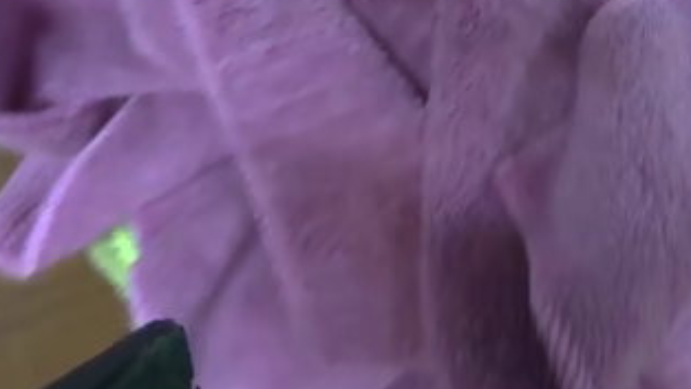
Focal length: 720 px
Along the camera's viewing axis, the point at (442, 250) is 6 in out.
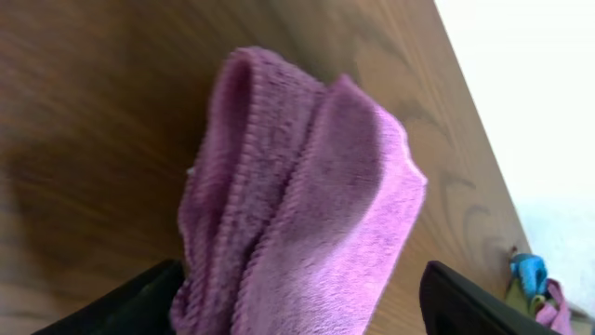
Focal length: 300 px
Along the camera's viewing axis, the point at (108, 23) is 4 in out.
